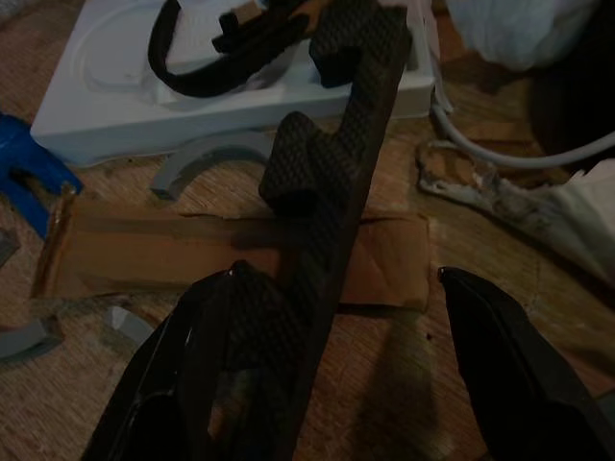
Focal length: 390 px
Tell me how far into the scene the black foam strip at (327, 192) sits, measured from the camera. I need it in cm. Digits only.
11.5
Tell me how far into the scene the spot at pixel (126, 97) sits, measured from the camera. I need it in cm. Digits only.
16.7
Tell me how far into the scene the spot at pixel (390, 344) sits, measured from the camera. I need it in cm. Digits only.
12.4
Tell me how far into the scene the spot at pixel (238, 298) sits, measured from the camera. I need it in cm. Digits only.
11.0
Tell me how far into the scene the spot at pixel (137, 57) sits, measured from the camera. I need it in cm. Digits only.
17.6
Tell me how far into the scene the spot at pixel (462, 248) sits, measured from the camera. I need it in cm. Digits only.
12.7
